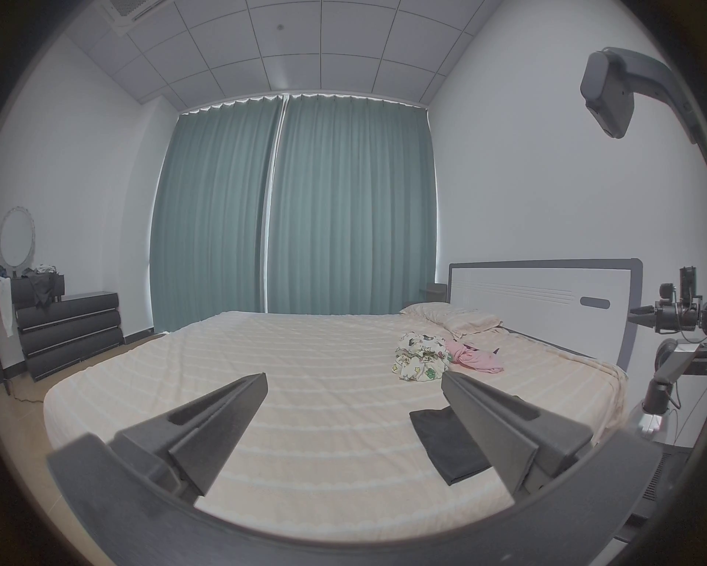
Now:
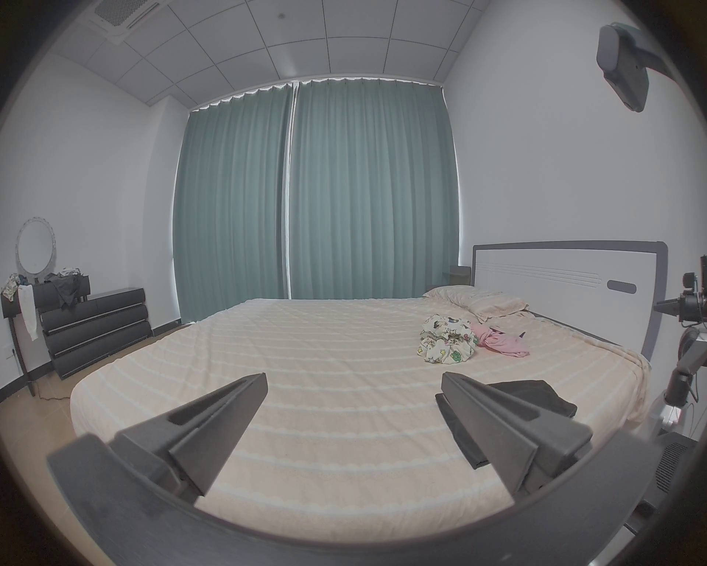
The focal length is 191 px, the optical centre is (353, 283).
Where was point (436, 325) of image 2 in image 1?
[411, 343]
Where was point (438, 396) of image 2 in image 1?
[412, 414]
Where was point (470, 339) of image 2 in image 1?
[444, 357]
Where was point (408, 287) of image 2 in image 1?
[385, 303]
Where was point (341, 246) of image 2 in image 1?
[320, 261]
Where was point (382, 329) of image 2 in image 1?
[358, 346]
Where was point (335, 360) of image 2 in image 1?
[310, 378]
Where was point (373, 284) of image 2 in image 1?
[351, 300]
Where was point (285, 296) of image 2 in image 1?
[261, 310]
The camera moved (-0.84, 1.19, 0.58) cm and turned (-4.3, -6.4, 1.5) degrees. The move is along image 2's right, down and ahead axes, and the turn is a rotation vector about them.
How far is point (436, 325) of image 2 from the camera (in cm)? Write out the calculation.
In image 1: (411, 343)
Lens distortion: small
Corrected for the turn = (411, 343) rotated by (4.3, 6.4, -1.5) degrees = (435, 328)
Shift in y = 328 - 325 = 3 px, too small to triangulate
Depth by eye ~ 73.3 cm
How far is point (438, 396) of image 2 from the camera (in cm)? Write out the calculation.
In image 1: (412, 414)
Lens distortion: too large to triangulate
Depth by eye ~ 40.4 cm
